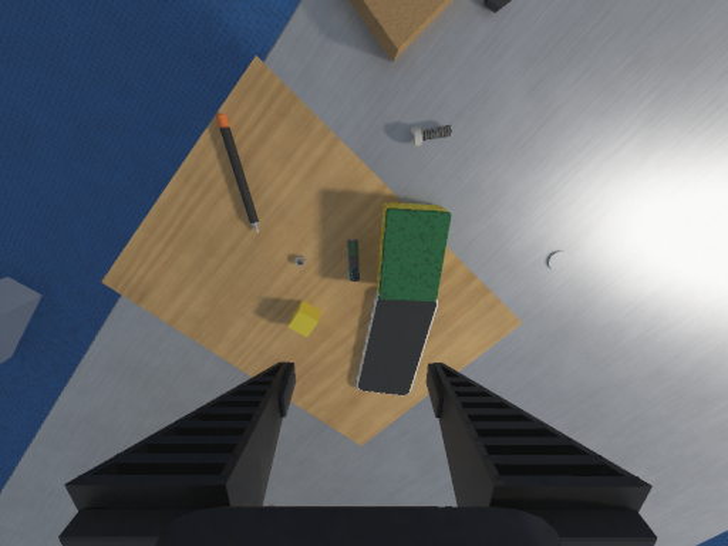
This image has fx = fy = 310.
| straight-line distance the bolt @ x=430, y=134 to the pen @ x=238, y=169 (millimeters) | 174 |
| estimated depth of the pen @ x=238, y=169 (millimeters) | 276 |
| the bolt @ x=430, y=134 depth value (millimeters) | 267 |
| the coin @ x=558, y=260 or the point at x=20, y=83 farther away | point at x=20, y=83 |
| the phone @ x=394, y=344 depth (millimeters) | 356 |
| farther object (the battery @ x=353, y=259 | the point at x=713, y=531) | point at x=713, y=531 |
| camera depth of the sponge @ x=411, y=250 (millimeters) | 281 |
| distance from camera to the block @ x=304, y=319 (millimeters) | 321 |
